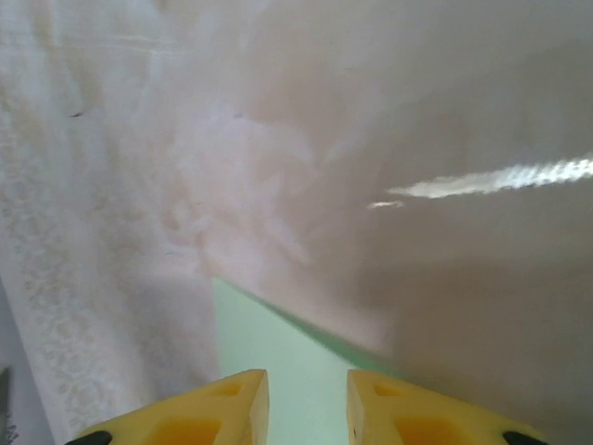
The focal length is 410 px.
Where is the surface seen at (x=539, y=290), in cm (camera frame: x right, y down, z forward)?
(4.3, 1.2, 7.0)

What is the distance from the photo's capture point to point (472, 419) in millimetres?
65

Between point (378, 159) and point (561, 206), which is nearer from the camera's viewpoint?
point (561, 206)

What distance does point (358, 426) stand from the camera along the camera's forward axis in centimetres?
7.5

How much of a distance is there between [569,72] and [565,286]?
1.35 inches

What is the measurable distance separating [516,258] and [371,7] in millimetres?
56

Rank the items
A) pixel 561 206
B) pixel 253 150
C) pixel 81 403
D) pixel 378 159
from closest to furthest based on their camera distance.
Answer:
pixel 561 206
pixel 378 159
pixel 253 150
pixel 81 403

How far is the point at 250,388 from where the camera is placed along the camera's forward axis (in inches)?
3.09

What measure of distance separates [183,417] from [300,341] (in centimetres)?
5.6

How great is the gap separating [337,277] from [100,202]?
157mm

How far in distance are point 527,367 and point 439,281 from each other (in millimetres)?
22

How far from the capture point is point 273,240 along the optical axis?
0.120 metres

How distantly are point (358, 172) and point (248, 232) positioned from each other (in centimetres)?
4.7

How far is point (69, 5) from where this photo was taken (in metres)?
0.185

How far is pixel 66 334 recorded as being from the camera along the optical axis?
13.72 inches

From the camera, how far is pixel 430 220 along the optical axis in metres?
0.082

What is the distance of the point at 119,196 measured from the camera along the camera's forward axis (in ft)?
0.636

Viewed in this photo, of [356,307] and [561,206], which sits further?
[356,307]

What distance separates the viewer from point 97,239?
0.231 m

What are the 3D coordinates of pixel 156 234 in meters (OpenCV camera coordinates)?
(-0.059, 0.005, 0.175)

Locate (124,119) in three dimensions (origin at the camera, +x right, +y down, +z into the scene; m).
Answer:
(-0.071, -0.042, 0.171)

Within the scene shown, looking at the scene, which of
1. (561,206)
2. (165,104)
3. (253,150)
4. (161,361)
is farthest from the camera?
(161,361)

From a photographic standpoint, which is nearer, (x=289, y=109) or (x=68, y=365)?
(x=289, y=109)
